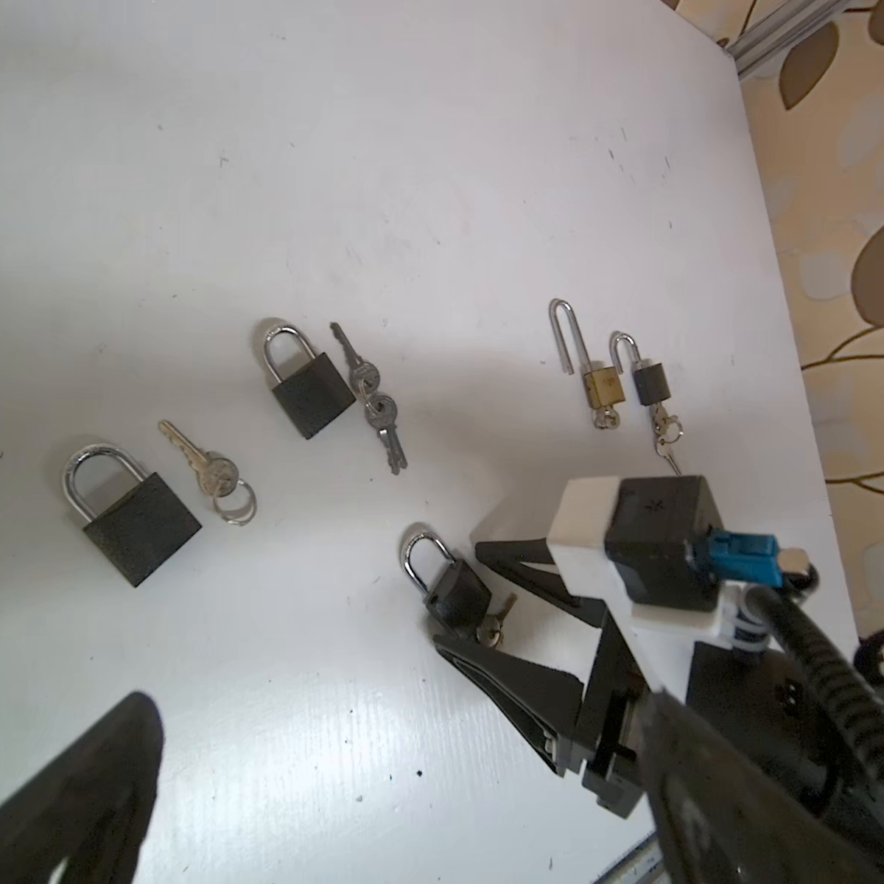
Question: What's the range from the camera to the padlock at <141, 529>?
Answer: 0.188 m

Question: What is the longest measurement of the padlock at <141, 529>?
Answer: 0.052 m

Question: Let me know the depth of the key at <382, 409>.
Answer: 0.264 m

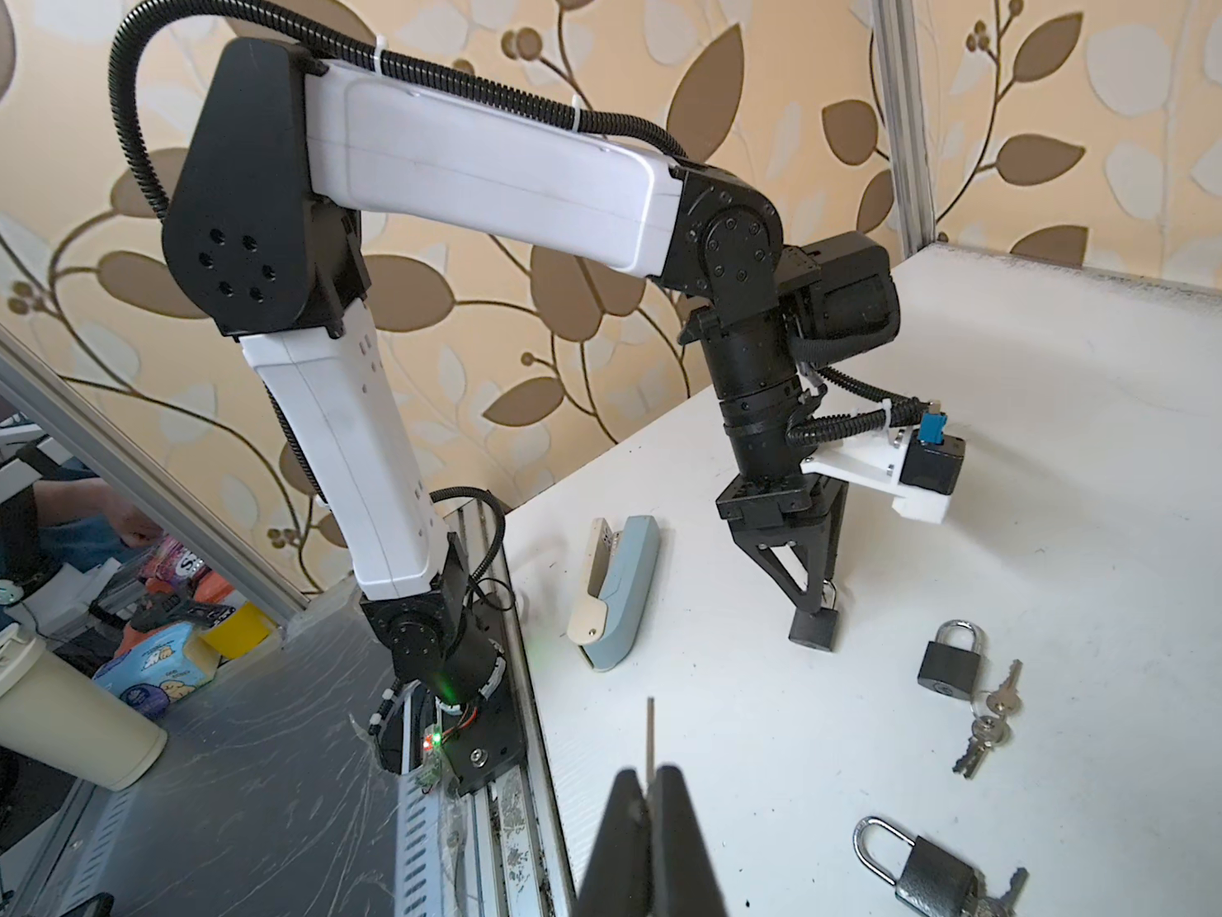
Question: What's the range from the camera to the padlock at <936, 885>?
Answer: 0.283 m

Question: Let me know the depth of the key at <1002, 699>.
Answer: 0.339 m

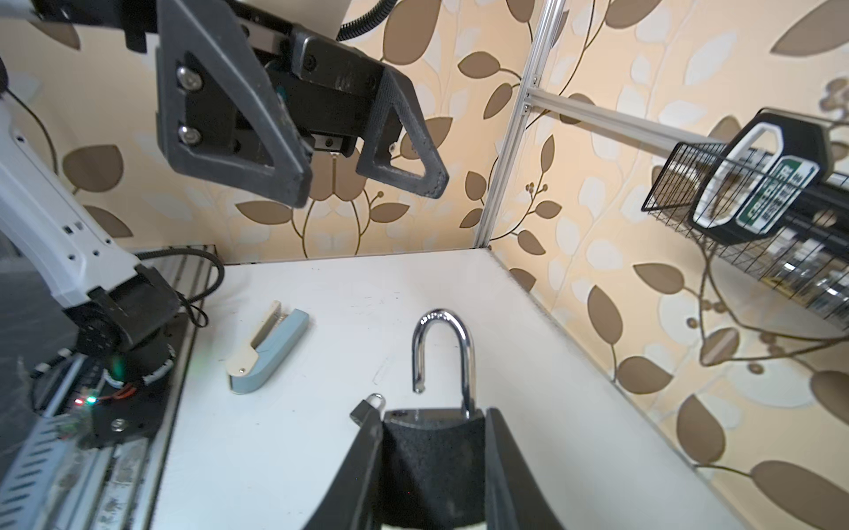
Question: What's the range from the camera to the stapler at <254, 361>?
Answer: 0.429 m

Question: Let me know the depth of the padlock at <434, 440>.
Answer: 0.087 m

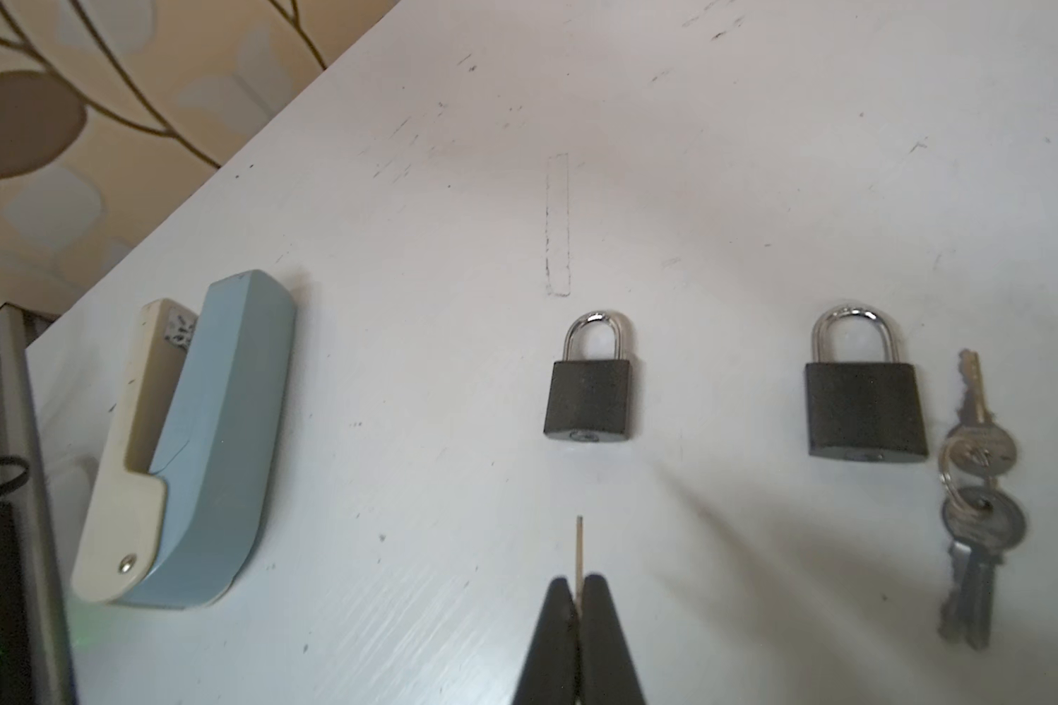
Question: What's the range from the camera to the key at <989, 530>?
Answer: 0.133 m

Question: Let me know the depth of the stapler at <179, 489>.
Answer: 0.189 m

